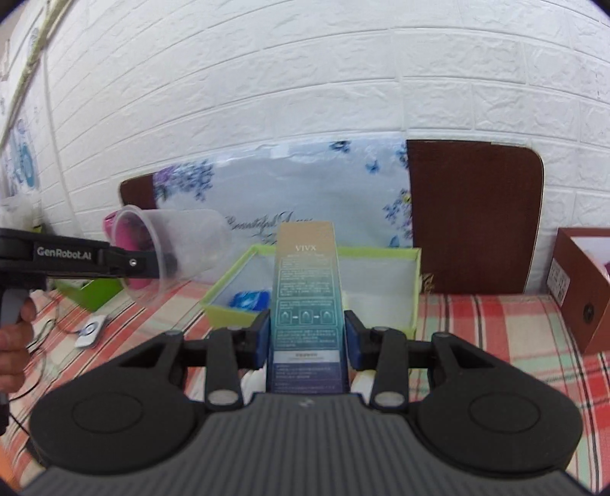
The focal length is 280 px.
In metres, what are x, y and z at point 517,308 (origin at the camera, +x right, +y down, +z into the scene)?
(0.321, 0.092, 0.334)

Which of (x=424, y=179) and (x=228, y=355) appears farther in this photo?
(x=424, y=179)

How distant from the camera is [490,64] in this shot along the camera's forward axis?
0.265 m

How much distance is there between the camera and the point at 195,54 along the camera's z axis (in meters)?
0.385

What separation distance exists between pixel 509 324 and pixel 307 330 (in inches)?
13.85

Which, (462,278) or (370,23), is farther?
(462,278)

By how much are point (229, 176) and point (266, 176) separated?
69 mm

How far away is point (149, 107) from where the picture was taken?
18.14 inches

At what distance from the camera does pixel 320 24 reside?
1.029 feet

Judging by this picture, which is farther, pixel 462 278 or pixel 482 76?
pixel 462 278

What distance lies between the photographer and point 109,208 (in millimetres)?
645

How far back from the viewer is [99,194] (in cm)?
63.9

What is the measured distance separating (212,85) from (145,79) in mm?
182

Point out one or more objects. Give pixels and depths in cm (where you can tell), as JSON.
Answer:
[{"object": "cup", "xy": [183, 248]}, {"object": "pink bottle", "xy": [130, 233]}, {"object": "tall teal VIVX carton", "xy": [307, 298], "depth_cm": 14.1}, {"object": "green box", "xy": [416, 290], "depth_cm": 31.1}]

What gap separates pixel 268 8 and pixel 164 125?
299mm

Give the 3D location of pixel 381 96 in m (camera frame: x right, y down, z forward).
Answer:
(0.104, -0.210, 0.344)

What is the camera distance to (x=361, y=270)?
1.380 ft

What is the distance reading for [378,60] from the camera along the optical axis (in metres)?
0.319
